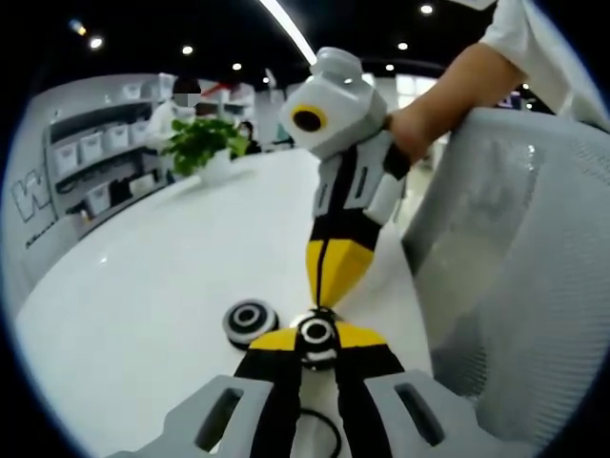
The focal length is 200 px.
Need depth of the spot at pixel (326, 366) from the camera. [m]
approx. 0.109 metres
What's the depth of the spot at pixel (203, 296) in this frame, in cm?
approx. 18.4 centimetres
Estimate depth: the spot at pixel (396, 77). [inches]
approx. 137.8 inches
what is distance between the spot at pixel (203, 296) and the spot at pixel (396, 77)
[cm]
approx. 553.1 centimetres
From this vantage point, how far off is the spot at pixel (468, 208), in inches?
approx. 6.2 inches
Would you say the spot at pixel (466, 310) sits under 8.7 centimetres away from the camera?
no
